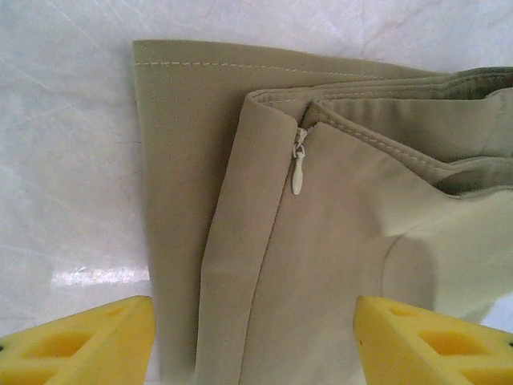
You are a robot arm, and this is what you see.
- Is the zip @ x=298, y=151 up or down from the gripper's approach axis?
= up
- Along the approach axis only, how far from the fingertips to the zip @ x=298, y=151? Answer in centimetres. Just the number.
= 4.6
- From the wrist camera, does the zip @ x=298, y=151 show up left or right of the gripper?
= right
